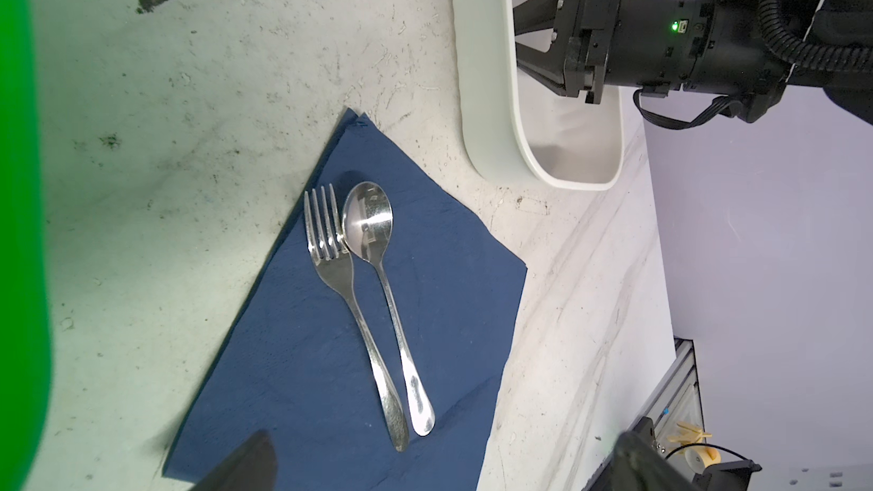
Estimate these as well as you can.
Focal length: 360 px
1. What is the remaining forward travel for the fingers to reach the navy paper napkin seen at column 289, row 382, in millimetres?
About 83 millimetres along the axis.
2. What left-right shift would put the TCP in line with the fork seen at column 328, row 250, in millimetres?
Probably 68 millimetres to the left.
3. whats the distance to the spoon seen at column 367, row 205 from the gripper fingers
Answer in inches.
approx 5.9 inches
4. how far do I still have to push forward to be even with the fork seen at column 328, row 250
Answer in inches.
That'd be 5.0 inches.
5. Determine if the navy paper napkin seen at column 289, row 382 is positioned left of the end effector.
Yes
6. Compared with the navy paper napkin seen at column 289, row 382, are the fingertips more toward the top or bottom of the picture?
The fingertips are closer to the bottom edge than the navy paper napkin seen at column 289, row 382.
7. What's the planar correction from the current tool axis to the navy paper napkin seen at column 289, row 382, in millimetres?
Go 84 millimetres to the left and 60 millimetres down.
